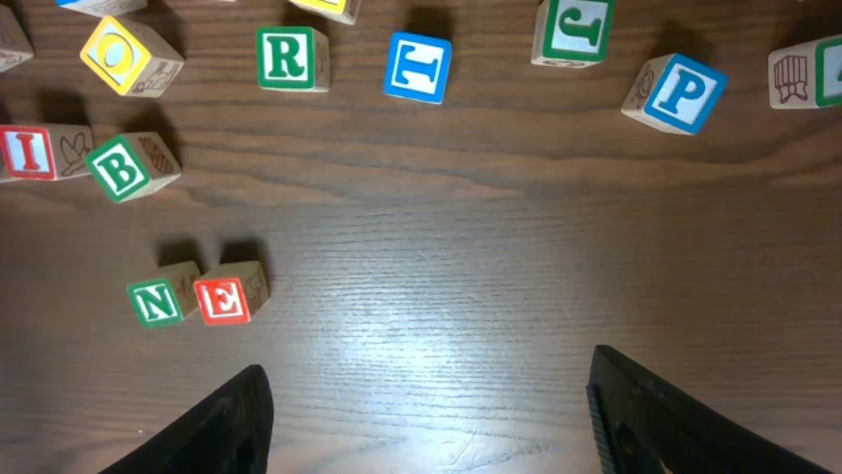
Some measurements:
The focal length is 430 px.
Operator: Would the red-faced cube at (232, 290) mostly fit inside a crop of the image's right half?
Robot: No
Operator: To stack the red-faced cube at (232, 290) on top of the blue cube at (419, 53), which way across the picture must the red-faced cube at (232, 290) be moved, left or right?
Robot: Right
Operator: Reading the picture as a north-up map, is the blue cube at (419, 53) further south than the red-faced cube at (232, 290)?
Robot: No
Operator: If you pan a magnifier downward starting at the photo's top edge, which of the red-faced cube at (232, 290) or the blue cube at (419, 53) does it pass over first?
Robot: The blue cube
